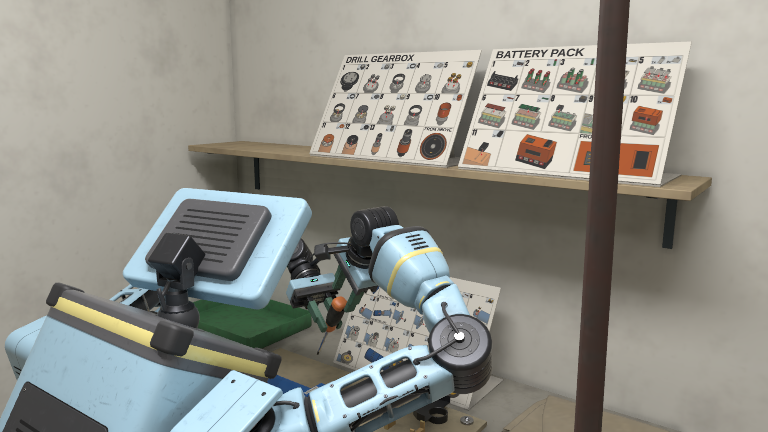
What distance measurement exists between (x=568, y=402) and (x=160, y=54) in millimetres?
1488

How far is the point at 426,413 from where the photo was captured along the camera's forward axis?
4.460ft

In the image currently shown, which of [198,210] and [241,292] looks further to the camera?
[198,210]

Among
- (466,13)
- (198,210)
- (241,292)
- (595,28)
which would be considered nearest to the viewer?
(241,292)

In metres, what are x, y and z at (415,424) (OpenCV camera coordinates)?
(0.070, 0.465, 1.346)

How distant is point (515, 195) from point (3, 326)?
1345mm

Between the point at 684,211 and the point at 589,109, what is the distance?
303 mm

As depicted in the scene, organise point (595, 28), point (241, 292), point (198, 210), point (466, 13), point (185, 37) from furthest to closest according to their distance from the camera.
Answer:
point (185, 37), point (466, 13), point (595, 28), point (198, 210), point (241, 292)

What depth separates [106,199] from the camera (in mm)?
1730

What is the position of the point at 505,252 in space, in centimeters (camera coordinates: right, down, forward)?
(30.9, 9.3, 153.8)

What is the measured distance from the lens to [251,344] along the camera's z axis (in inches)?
67.83

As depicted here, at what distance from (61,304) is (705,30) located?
1.293m

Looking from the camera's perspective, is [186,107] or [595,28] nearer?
[595,28]

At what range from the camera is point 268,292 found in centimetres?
102.0

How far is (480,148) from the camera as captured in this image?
132.8cm

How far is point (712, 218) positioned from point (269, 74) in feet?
4.367

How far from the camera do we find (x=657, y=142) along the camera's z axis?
1129 millimetres

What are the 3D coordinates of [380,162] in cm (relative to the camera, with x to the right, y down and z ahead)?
(-0.8, -12.9, 145.8)

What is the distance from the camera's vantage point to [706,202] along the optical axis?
49.05 inches

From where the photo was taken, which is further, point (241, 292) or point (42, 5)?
point (42, 5)

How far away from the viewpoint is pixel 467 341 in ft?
2.941

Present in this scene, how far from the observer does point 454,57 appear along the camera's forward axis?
57.46 inches

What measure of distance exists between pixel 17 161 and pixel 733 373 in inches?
68.69
